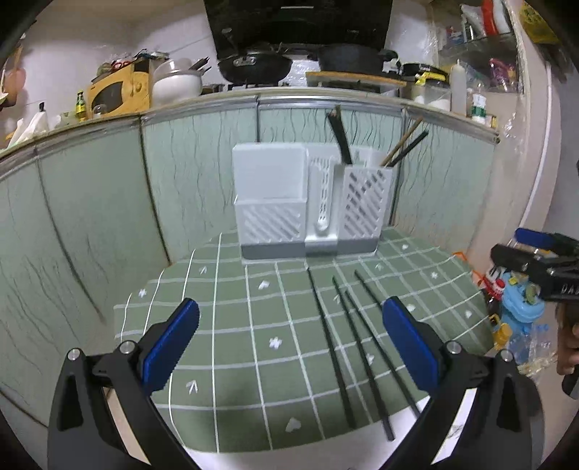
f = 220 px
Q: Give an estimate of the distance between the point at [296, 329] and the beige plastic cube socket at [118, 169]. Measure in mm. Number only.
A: Not in the image.
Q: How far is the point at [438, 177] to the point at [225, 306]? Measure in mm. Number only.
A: 730
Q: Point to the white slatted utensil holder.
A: [308, 206]
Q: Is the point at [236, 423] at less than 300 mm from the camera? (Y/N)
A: Y.
